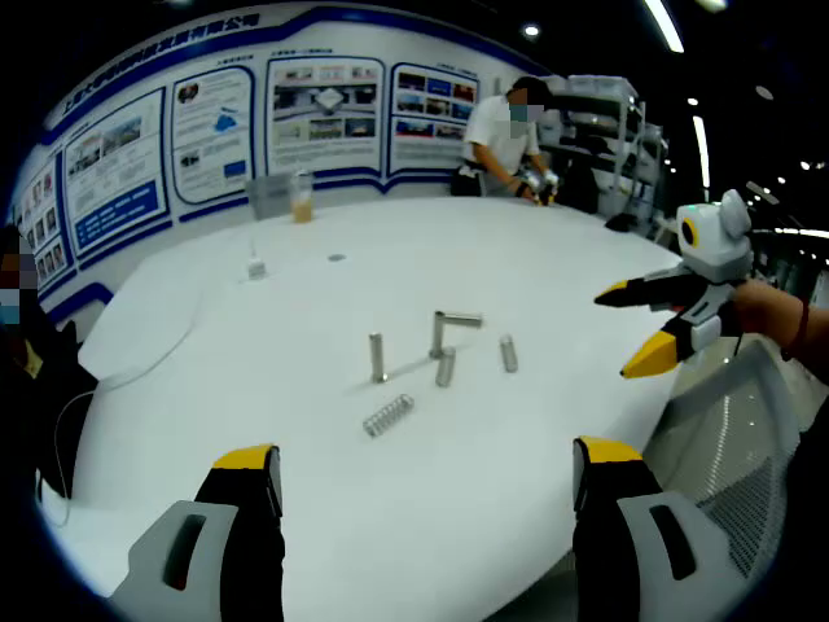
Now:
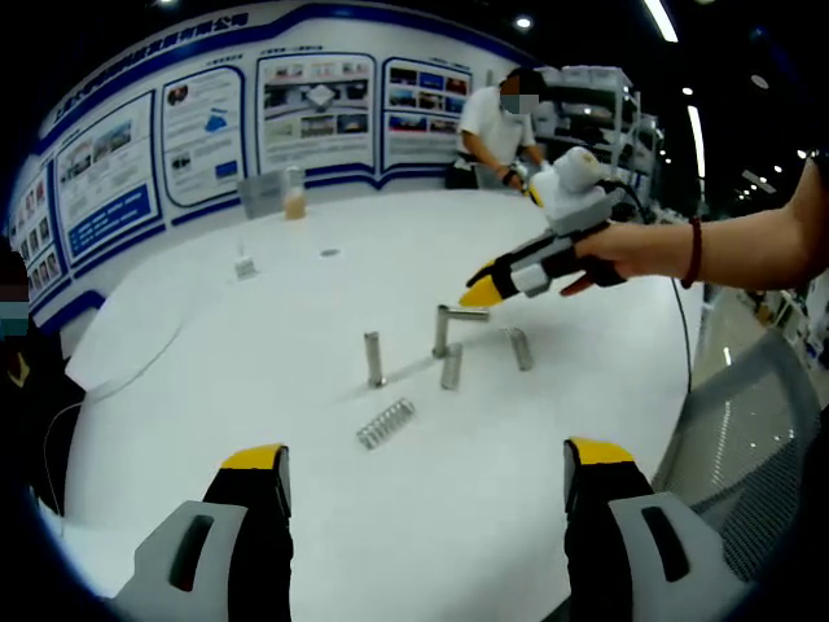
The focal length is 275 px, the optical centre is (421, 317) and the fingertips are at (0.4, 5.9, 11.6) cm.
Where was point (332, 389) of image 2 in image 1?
[339, 384]
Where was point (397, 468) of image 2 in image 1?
[396, 455]
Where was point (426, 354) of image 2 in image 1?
[424, 355]
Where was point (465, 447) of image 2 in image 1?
[457, 438]
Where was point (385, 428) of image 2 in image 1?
[387, 420]
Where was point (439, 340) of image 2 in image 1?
[435, 342]
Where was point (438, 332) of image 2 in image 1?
[434, 335]
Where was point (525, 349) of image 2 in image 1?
[512, 353]
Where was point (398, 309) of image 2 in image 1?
[398, 312]
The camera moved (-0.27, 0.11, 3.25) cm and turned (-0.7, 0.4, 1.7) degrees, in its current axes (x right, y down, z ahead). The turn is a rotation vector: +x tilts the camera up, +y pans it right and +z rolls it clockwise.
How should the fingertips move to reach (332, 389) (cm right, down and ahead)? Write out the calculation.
In image 1: (339, 384)
Lens distortion: small
Without the rotation = (339, 384) rotated by (0.7, -0.4, -1.7) degrees = (339, 383)
Disparity in x = 339 - 332 = 7 px, too small to triangulate
Estimated depth ≈ 24.3 cm
Right of the camera ≈ -8.3 cm
Down from the camera ≈ 6.7 cm
From the fingertips = (right, down, depth) - fingertips = (-8.3, 6.7, 24.3) - (0.4, 5.9, 11.6) = (-8.7, 0.8, 12.7) cm
Between the fingers? no
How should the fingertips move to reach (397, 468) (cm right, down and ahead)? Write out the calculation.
In image 1: (396, 455)
Lens distortion: too large to triangulate
Estimated depth ≈ 18.2 cm
Right of the camera ≈ -1.8 cm
Down from the camera ≈ 11.2 cm
From the fingertips = (right, down, depth) - fingertips = (-1.8, 11.2, 18.2) - (0.4, 5.9, 11.6) = (-2.2, 5.3, 6.6) cm
Between the fingers? no
